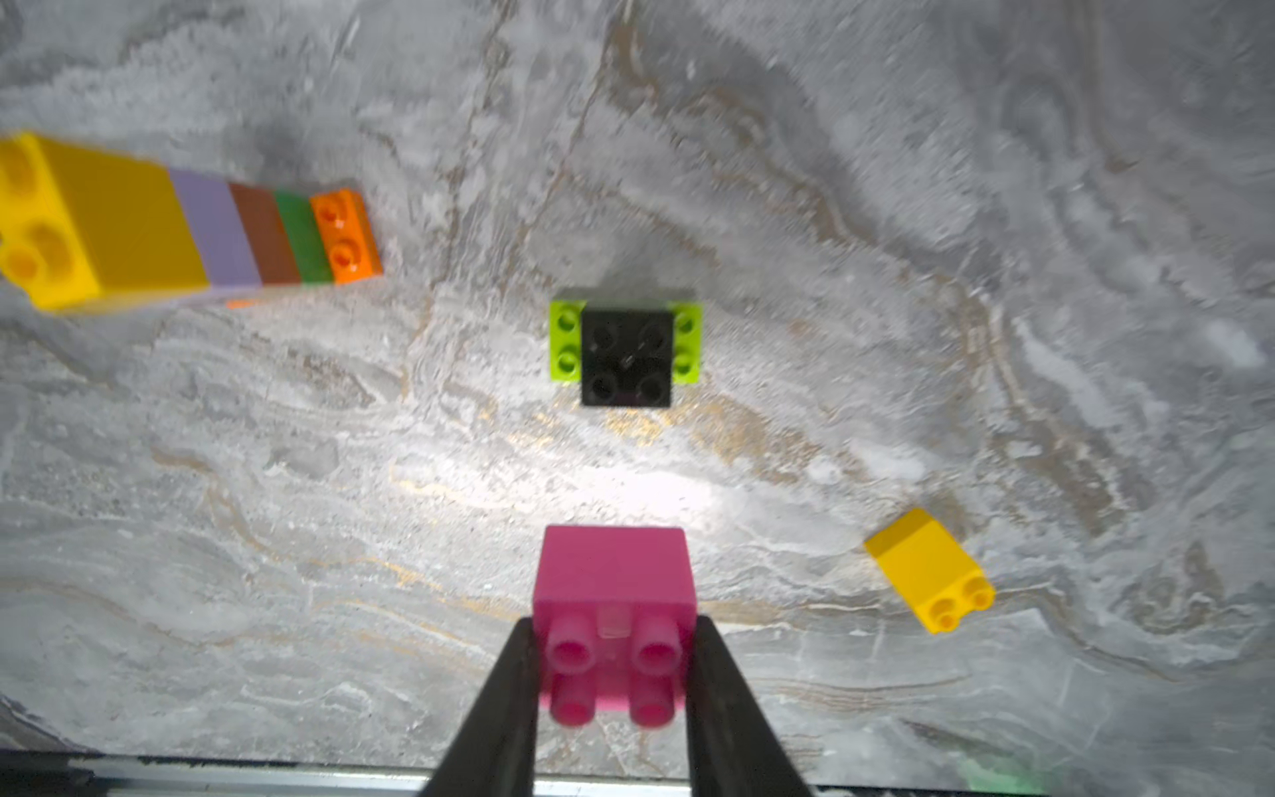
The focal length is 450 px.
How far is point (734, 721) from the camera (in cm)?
6.6
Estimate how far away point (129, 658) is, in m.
0.231
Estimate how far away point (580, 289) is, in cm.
19.3
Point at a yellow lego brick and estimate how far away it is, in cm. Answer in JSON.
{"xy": [932, 571], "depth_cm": 19.7}
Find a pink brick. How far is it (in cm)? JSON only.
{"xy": [613, 604], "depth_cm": 8.2}
